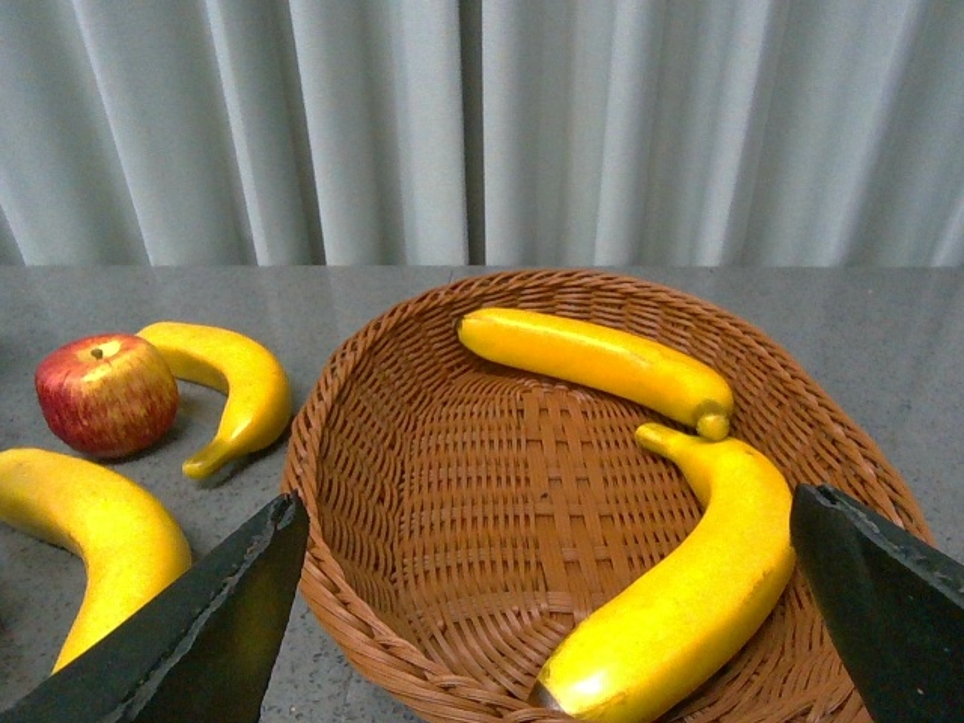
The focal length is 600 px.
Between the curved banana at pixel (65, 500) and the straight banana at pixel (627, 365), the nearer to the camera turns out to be the curved banana.
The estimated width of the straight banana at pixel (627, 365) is 3.9 centimetres.
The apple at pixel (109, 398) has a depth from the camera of 33.9 centimetres.
